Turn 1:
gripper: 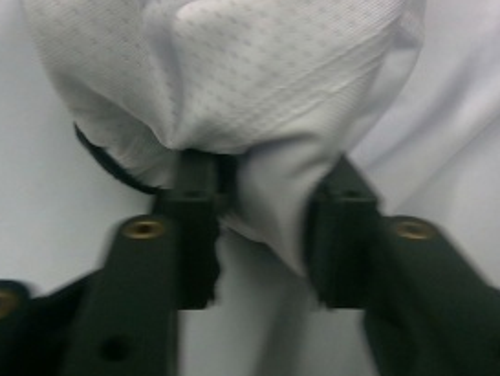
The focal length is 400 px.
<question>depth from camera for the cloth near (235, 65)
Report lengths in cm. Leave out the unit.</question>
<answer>8.0</answer>
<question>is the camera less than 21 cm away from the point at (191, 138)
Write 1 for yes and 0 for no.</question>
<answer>1</answer>
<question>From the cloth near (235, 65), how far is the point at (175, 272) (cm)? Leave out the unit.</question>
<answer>4.3</answer>
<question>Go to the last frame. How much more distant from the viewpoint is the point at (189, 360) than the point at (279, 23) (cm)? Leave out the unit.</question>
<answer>2.2</answer>
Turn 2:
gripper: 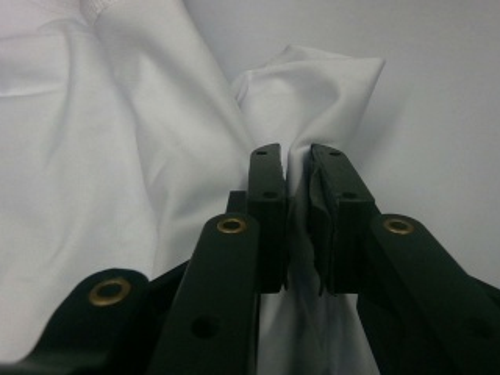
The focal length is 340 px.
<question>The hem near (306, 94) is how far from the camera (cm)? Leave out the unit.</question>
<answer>11.4</answer>
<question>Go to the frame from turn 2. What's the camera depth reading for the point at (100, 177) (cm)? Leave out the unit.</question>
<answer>11.4</answer>
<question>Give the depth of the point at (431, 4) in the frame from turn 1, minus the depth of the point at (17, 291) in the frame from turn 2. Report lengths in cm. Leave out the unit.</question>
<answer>3.1</answer>
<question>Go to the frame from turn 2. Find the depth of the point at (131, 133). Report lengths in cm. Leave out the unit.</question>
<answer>12.3</answer>
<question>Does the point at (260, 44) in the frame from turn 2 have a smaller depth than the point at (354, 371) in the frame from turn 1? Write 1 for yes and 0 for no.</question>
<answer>0</answer>
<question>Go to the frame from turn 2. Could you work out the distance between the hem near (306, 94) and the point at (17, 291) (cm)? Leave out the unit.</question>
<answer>11.5</answer>
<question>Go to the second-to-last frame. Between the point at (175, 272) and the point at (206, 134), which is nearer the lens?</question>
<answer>point at (175, 272)</answer>
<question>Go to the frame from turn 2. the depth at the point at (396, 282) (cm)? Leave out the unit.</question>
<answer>5.9</answer>
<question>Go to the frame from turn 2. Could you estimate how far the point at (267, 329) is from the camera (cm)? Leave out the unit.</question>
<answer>8.6</answer>
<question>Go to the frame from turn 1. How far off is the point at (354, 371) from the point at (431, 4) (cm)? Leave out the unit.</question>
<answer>12.6</answer>
